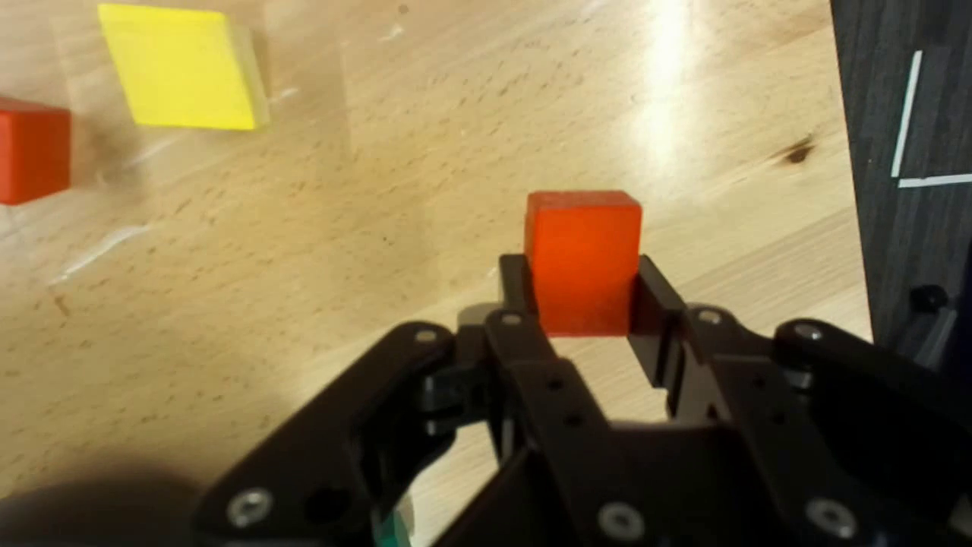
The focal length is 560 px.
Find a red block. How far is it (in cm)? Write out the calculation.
Location: (35, 124)
Opposite edges: (35, 103), (35, 198)
Size in the image = 198 − 103 = 95 px
True size ≈ 2.9 cm
Depth = focal length × true size ÷ size in the image = 560 × 2.9 ÷ 95 = 17.1 cm
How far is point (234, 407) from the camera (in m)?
0.23
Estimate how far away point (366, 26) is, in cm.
20.4
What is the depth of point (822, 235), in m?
0.28
